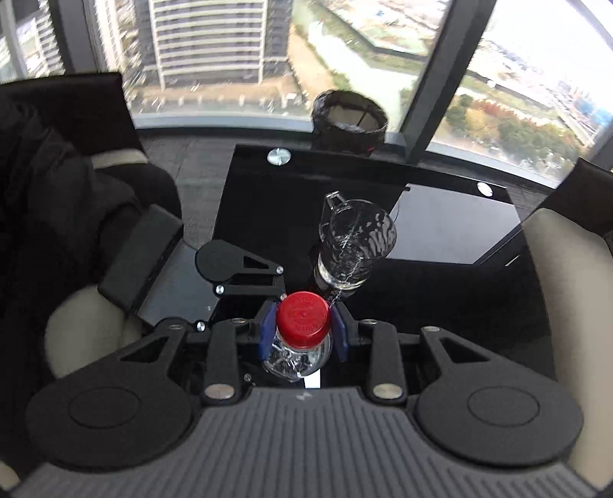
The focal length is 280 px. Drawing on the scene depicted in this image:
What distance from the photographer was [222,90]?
111.1cm

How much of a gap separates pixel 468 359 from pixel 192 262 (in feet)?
0.77

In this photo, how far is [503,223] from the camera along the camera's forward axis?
49.3 cm

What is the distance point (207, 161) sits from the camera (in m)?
1.18

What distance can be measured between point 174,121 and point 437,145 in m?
1.31

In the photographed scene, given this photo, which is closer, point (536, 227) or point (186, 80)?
point (536, 227)

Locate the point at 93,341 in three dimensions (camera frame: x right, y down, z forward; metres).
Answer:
(-0.374, 0.181, 0.388)

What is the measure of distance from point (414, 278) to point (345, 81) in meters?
0.99

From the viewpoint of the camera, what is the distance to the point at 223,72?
3.363 feet

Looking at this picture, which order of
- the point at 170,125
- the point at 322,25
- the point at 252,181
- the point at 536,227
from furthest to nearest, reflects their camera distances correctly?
1. the point at 170,125
2. the point at 322,25
3. the point at 536,227
4. the point at 252,181

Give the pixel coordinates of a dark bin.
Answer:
[349, 119]

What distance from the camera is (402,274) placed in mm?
410

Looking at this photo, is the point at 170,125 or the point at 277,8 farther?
the point at 170,125

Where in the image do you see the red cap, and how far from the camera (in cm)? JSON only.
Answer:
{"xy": [303, 318], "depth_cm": 13.0}

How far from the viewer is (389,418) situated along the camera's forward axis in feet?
0.16

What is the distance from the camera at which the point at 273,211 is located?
1.430 feet

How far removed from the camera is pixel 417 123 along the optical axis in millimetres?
1137

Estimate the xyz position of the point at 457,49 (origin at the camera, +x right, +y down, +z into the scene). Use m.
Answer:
(0.573, -0.708, 0.765)

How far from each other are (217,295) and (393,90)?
1.21m
